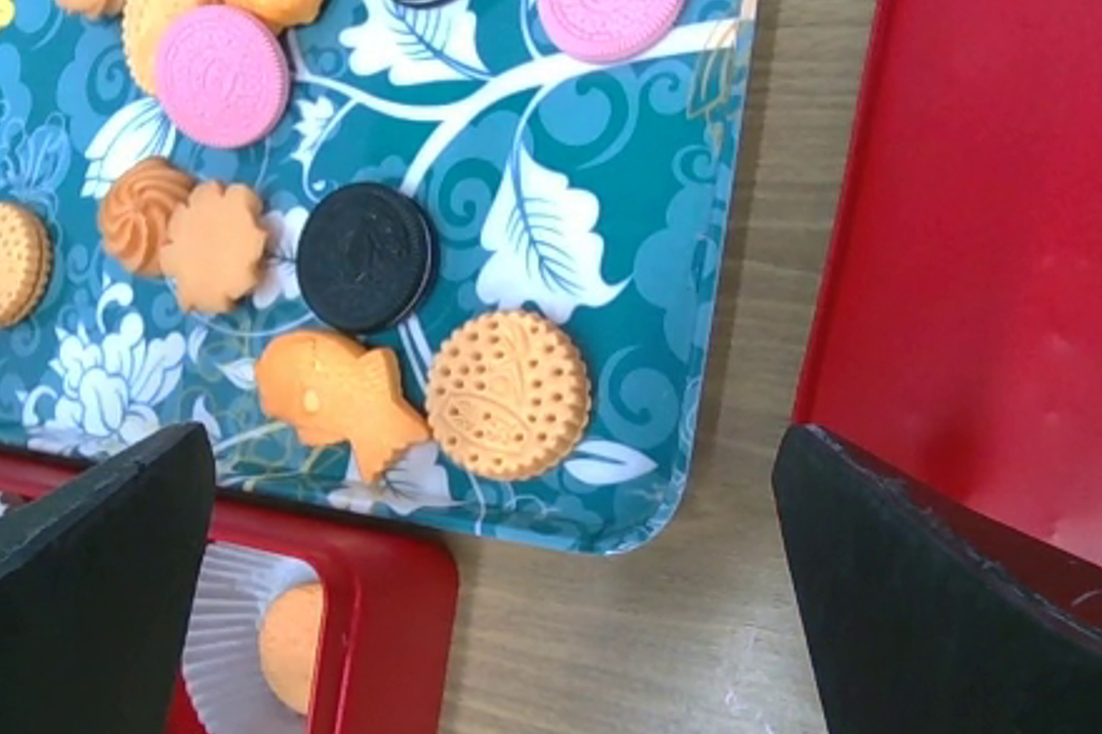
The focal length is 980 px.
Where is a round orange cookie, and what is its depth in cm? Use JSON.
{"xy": [289, 635], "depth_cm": 30.2}
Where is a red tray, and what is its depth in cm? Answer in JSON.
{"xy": [1045, 321], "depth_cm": 23.0}
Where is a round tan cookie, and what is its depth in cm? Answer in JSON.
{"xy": [1, 259], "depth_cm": 36.6}
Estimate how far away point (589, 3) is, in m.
0.28
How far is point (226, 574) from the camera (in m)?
0.30
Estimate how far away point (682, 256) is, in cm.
26.6
